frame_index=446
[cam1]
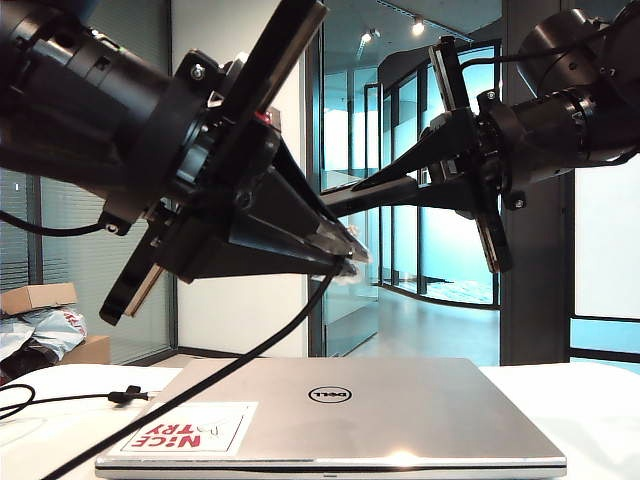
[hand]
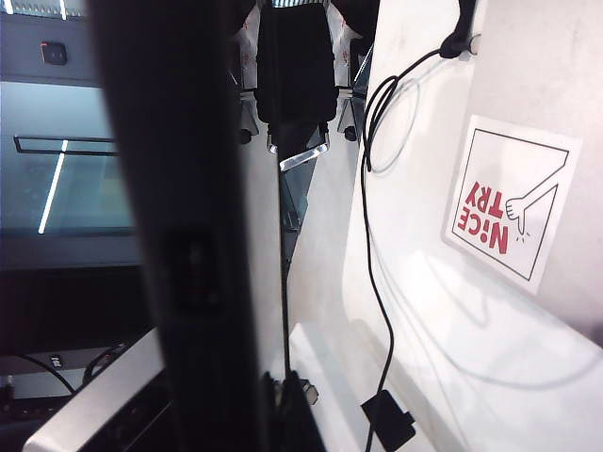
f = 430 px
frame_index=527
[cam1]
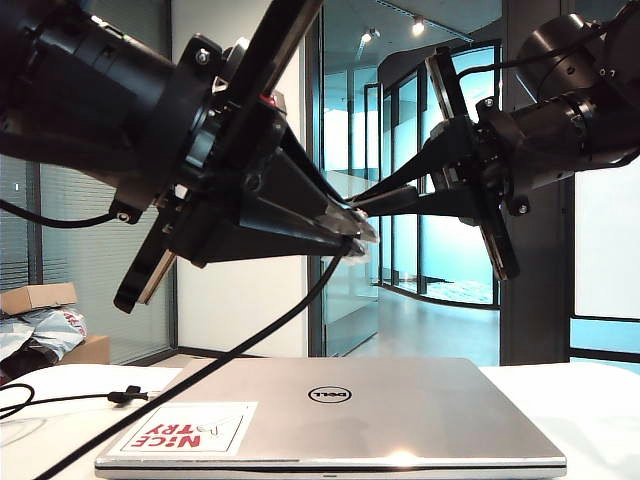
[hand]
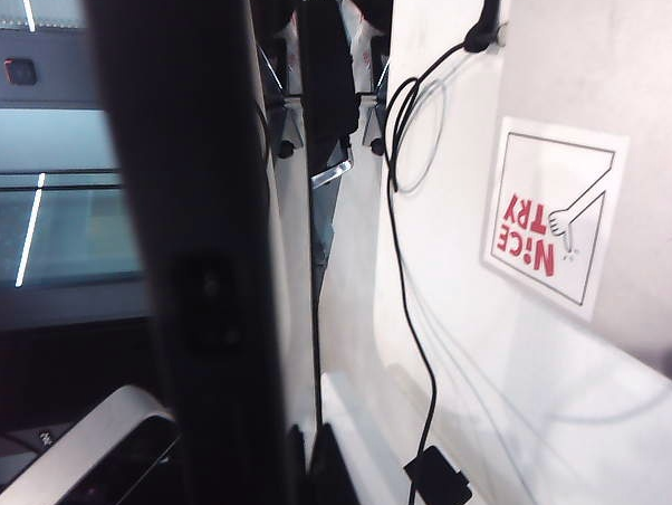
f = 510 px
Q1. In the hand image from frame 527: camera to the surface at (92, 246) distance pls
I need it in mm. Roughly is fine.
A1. 3458

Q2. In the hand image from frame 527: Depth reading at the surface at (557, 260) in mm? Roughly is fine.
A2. 265

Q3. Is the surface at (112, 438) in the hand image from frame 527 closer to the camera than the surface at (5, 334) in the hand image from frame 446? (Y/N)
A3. Y

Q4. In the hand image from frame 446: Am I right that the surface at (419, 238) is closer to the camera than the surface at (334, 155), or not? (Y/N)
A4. Y

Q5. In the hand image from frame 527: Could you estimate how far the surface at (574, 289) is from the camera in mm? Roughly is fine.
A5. 256

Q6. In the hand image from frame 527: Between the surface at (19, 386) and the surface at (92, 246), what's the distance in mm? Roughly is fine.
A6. 1074

